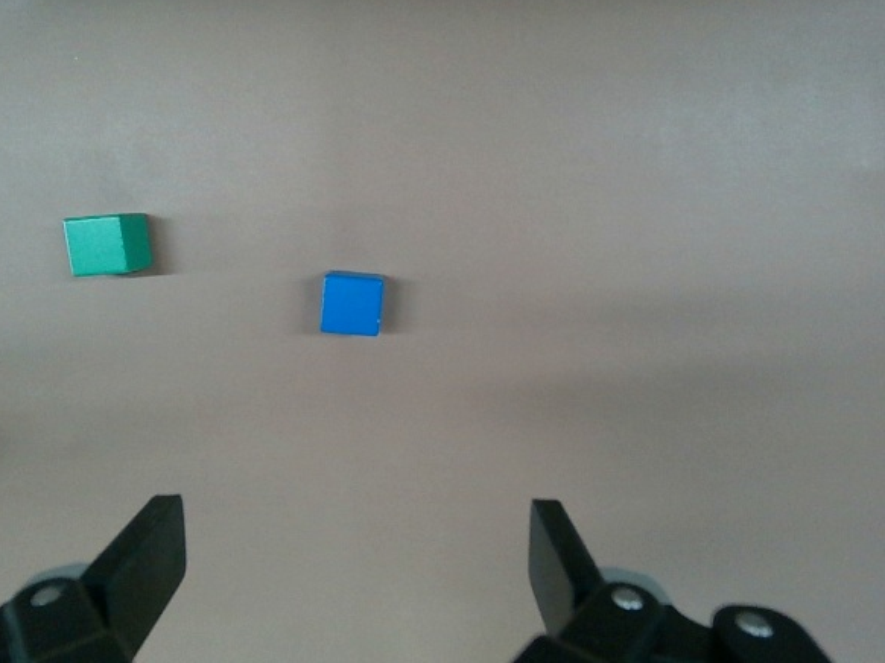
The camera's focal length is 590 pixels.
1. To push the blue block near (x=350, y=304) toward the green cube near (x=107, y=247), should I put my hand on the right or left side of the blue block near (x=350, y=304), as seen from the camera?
Right.
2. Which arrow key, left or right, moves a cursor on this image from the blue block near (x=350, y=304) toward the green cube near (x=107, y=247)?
Left.
